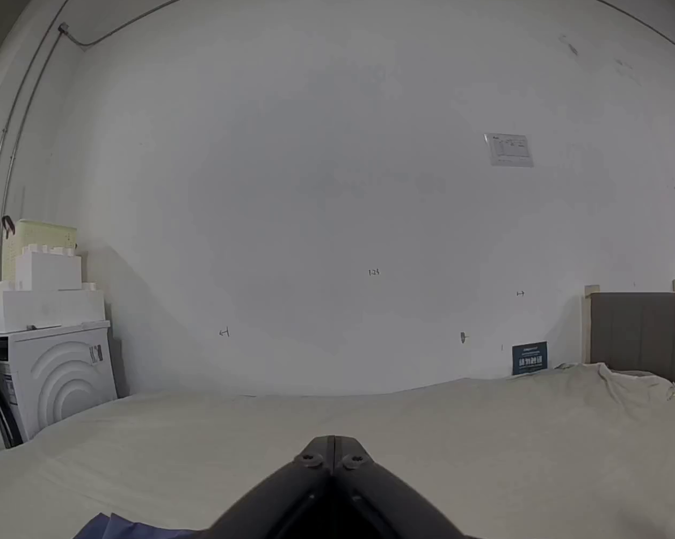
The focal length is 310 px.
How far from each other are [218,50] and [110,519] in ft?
6.54

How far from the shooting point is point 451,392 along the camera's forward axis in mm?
953

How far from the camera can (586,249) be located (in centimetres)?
109.3

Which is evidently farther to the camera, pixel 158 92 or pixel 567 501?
pixel 158 92

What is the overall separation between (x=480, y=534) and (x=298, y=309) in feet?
3.25

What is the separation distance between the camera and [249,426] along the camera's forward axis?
786mm

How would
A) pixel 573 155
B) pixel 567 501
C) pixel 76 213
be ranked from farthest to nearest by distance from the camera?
pixel 76 213, pixel 573 155, pixel 567 501

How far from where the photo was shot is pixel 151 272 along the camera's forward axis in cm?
126.9

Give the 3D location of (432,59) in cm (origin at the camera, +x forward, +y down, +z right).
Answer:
(124.2, -105.2, 45.8)

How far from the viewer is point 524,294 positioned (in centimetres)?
111.0

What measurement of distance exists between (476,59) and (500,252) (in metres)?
1.01

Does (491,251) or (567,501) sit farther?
(491,251)

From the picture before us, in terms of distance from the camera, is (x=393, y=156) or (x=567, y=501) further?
(x=393, y=156)

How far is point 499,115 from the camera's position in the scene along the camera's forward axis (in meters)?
1.19

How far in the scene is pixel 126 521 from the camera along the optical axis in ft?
1.00

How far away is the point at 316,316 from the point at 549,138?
1.37 metres

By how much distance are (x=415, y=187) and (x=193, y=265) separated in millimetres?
1001

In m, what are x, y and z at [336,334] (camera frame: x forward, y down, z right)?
(1.163, 0.254, -0.002)

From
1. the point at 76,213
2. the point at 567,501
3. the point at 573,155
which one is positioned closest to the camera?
the point at 567,501

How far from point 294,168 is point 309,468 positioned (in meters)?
1.27

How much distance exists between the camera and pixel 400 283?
3.810 feet

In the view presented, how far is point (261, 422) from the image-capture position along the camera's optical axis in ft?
2.67

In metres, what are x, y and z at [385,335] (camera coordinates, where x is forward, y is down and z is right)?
(1.146, 0.253, 0.188)
